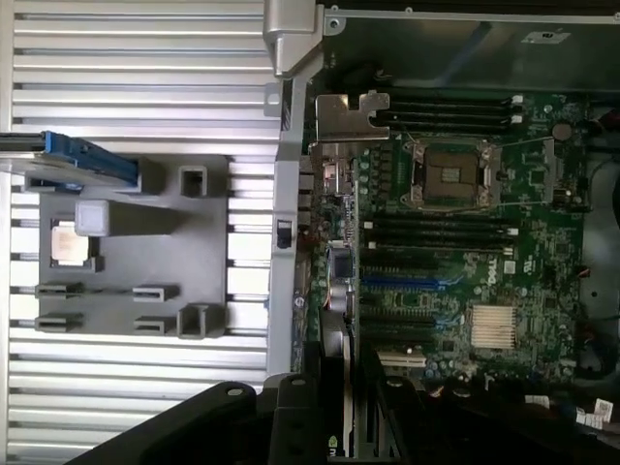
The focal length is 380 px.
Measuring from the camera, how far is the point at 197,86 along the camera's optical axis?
0.43 m

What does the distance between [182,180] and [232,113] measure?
10.1 centimetres

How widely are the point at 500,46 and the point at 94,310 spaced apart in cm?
48.0

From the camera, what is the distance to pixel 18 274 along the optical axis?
0.44 m

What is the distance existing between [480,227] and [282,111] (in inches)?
9.66

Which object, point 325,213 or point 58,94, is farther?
point 58,94

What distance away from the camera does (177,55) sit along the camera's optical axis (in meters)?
0.43

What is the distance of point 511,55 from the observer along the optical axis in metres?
0.32

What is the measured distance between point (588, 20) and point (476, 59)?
8.7 centimetres

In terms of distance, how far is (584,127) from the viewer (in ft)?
1.29

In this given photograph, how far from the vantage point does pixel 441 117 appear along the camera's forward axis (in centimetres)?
39.9

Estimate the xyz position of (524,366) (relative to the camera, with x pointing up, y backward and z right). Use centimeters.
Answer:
(-13.7, -39.9, 22.8)

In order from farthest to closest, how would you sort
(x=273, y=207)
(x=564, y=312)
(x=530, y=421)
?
(x=564, y=312) > (x=273, y=207) > (x=530, y=421)

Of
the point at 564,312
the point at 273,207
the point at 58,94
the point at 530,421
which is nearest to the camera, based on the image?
the point at 530,421

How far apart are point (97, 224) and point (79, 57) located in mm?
270

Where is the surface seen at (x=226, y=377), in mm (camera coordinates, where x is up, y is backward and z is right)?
(-160, -433, -95)

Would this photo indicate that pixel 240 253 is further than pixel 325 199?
Yes

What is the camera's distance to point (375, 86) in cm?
40.2

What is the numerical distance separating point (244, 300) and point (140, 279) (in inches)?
4.70

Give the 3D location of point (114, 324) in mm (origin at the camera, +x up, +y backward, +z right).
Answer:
(-98, -428, -220)

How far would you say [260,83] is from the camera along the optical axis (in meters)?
0.43

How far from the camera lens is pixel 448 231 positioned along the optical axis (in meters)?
0.40

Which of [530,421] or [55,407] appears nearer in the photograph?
[530,421]
